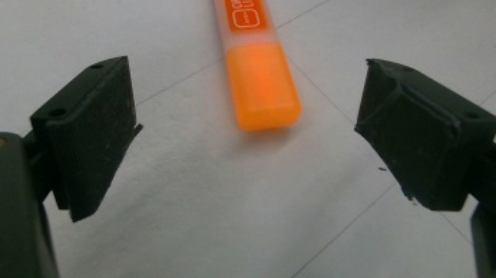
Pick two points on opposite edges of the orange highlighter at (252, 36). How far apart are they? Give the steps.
Physical size ≈ 2.4 cm
Edge pixels: (222, 43), (274, 32)
Size in the image = √((274 - 222)² + (43 - 32)²) = 53 px
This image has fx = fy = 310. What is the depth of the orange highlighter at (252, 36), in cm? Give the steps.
Depth = focal length · physical size / size in the image = 310 · 2.4 / 53 = 14.0 cm
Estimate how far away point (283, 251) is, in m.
0.11
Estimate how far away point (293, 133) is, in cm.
13.7
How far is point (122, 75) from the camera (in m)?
0.09
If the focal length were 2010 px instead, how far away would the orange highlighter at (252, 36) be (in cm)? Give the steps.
Depth = focal length · physical size / size in the image = 2010 · 2.4 / 53 = 91.0 cm
